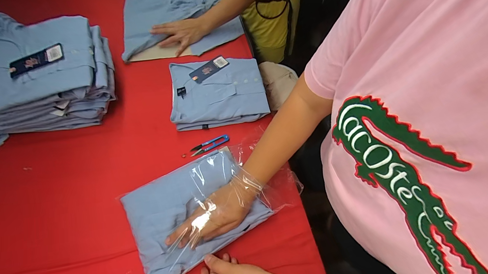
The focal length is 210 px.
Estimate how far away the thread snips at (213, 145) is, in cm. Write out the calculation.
Opposite edges: (191, 155), (229, 139)
Real size ≈ 10.6 cm
Size in the image = √((229 - 191)² + (155 - 139)²) = 41 px
Distance = focal length · real size / size in the image = 210 · 10.6 / 41 = 54.3 cm
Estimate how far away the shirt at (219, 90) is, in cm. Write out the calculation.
Opposite edges: (172, 97), (266, 97)
Real size ≈ 26.9 cm
Size in the image = 266 - 172 = 94 px
Distance = focal length · real size / size in the image = 210 · 26.9 / 94 = 60.1 cm
